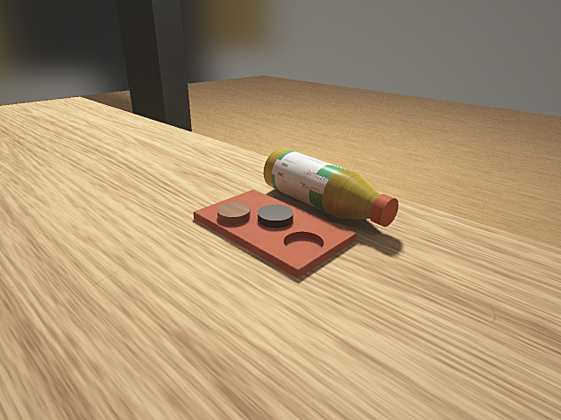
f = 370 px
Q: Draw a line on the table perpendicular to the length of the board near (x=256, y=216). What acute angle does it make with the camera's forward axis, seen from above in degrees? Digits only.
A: 44
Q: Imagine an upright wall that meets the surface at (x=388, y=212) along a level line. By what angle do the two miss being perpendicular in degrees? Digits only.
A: 90
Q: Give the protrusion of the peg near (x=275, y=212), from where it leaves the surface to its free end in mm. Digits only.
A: 8
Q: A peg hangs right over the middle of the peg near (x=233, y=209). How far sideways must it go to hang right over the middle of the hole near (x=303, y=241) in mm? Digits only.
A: 85
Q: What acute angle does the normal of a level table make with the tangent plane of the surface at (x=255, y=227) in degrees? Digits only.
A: 89
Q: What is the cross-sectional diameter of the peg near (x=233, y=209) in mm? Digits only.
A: 34
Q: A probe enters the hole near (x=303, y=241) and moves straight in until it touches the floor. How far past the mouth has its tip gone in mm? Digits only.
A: 7
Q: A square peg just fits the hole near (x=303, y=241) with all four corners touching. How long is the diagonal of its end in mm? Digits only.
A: 38
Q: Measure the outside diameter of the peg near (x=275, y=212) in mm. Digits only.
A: 37
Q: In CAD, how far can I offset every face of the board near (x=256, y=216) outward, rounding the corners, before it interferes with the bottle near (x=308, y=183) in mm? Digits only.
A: 12
